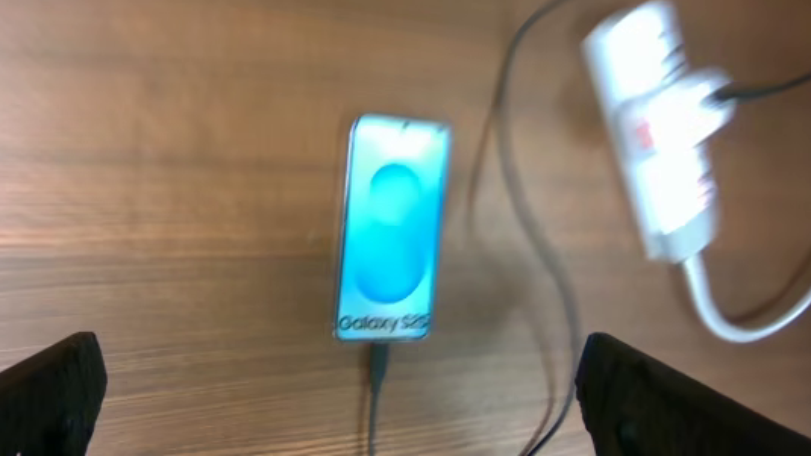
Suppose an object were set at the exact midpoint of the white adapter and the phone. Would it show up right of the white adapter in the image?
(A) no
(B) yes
A

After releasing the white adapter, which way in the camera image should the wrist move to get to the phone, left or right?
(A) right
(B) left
B

